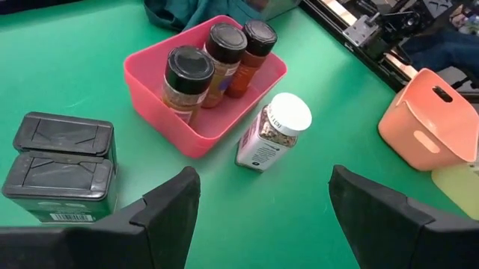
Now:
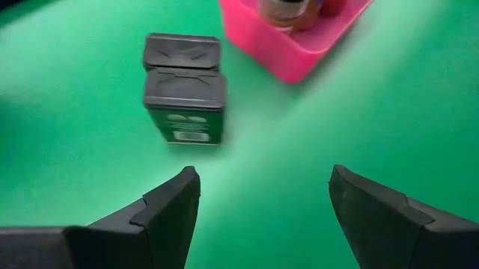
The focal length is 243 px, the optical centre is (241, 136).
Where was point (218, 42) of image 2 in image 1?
[110, 127]
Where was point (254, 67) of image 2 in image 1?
[158, 139]
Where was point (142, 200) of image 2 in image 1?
on the gripper
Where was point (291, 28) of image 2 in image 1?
[191, 112]
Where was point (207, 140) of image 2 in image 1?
[92, 220]
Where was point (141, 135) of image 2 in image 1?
[5, 214]
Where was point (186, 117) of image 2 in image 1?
[62, 204]
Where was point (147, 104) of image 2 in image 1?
[8, 194]
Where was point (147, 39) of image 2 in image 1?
[25, 117]
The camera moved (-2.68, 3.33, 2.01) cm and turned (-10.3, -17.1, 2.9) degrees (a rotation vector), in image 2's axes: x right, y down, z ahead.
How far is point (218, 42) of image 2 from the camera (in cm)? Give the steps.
Match in image 1: (110, 127)
Lens distortion: small
With the camera's turn undone = (110, 127) rotated by (10.3, 17.1, -2.9) degrees = (190, 90)
Parallax in y = 90 - 42 = 48 px
Pixels from centre = 90 - 136 = -46 px
Depth = (focal length · move down - pixels from centre · move ahead) / parallax = (243 · 3.33 - (-46) · 2.01) / 48 = (809.19 - (-92.46)) / 48 = 901.65 / 48 = 18.8 cm
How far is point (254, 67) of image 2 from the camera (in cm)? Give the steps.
Match in image 1: (158, 139)
Lens distortion: small
With the camera's turn undone = (158, 139) rotated by (10.3, 17.1, -2.9) degrees = (232, 98)
Parallax in y = 98 - 67 = 31 px
Pixels from centre = 98 - 136 = -38 px
Depth = (focal length · move down - pixels from centre · move ahead) / parallax = (243 · 3.33 - (-38) · 2.01) / 31 = (809.19 - (-76.38)) / 31 = 885.57 / 31 = 28.6 cm
